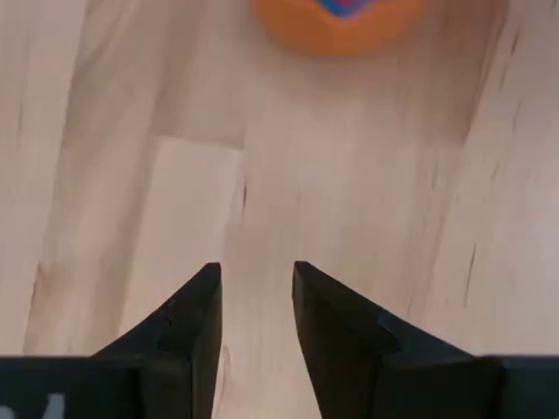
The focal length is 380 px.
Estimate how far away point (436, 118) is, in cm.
16.2
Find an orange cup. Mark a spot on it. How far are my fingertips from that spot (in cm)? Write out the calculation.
Where the fingertips would meet: pixel (262, 276), depth ≈ 10.9 cm
Orange cup: pixel (323, 34), depth ≈ 16.6 cm
Ahead = object depth − fingertip depth = 16.6 − 10.9 = 5.7 cm
Right of the fingertips ≈ 3.2 cm
Down from the fingertips ≈ -9.7 cm
Distance = √(ahead² + right² + down²) = √(5.7² + 3.2² + (-9.7)²) = 11.7 cm
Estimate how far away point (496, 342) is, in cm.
15.9
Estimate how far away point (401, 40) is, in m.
0.163
